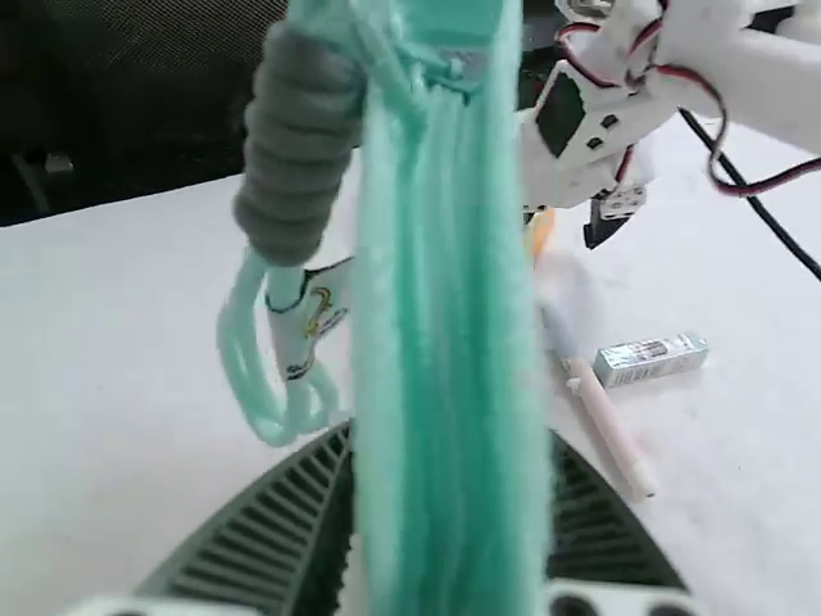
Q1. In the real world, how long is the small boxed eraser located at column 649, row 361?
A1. My estimate is 61 mm.

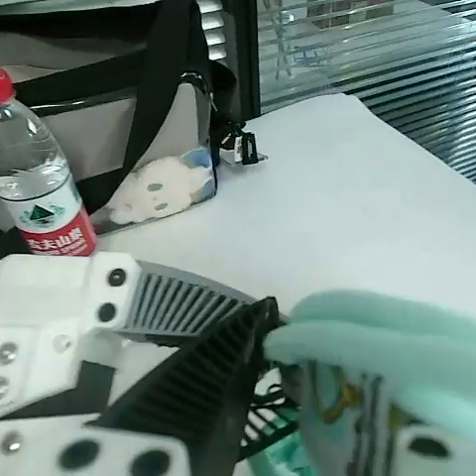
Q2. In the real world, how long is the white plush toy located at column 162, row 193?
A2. My estimate is 125 mm.

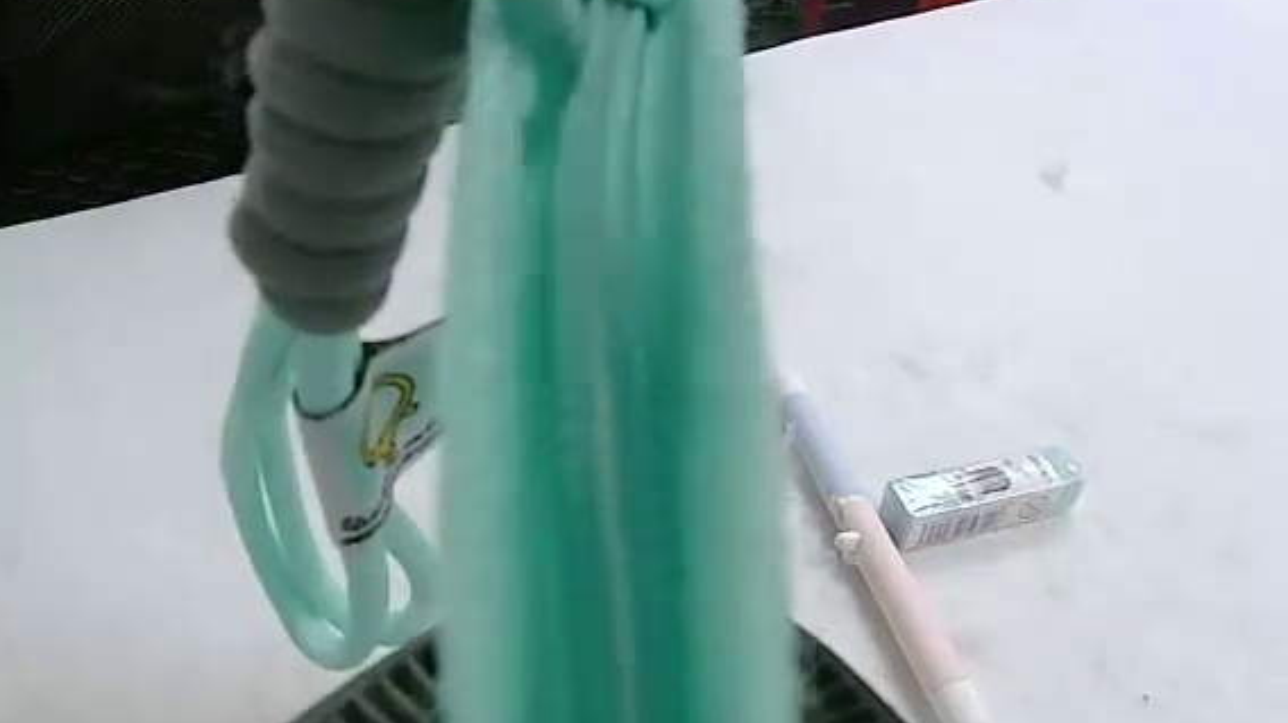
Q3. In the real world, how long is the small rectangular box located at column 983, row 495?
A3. My estimate is 61 mm.

